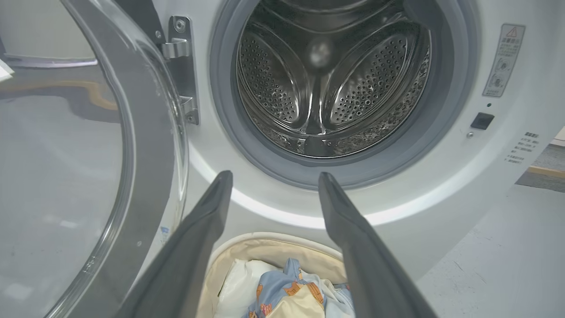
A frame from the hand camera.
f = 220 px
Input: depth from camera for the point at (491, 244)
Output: Depth: 73.2 cm.
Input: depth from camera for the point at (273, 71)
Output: Depth: 61.0 cm.
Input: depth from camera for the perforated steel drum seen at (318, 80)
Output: Depth: 60.8 cm.
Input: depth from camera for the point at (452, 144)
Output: Depth: 30.9 cm.
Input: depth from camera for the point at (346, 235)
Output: Depth: 7.7 cm.
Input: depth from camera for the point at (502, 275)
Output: Depth: 63.6 cm.
